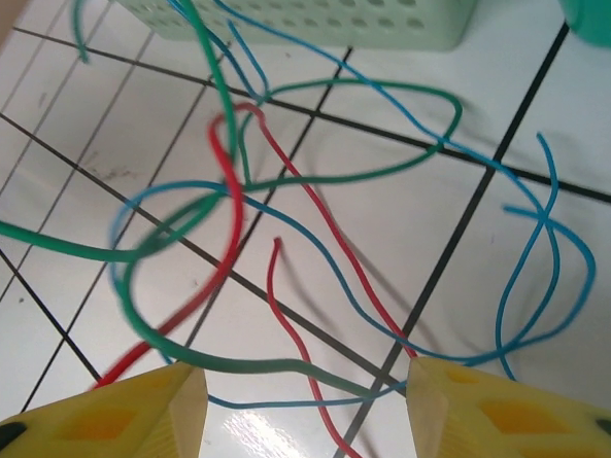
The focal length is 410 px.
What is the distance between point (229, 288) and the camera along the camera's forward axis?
0.718 ft

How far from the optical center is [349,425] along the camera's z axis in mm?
168

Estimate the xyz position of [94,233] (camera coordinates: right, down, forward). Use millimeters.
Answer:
(-154, 3, 292)

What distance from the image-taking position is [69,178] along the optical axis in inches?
13.07

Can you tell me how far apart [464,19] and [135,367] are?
0.253 metres

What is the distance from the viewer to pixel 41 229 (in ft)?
1.076

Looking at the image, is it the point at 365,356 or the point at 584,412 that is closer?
the point at 584,412

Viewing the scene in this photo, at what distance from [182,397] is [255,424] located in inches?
4.93

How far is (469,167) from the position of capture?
0.581 feet

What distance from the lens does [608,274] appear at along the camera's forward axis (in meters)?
0.143

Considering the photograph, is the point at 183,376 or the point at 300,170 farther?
the point at 300,170

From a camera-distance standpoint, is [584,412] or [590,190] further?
[590,190]

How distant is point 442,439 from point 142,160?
27.4 centimetres

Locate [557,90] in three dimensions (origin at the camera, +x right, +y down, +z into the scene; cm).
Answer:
(10.5, -5.8, 16.9)

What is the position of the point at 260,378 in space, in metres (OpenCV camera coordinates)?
(-0.022, 0.072, 0.194)

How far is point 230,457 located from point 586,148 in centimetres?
20.2

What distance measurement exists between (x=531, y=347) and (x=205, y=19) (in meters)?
0.253

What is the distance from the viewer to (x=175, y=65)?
0.306 m

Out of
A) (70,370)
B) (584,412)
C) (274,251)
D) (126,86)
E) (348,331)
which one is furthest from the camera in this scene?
(126,86)

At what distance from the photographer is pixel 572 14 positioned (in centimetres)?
15.0

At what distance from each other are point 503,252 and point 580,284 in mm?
27

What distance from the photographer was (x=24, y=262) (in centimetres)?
32.5

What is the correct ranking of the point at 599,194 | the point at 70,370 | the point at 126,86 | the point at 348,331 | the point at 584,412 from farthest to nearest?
the point at 126,86 > the point at 70,370 > the point at 348,331 > the point at 599,194 > the point at 584,412
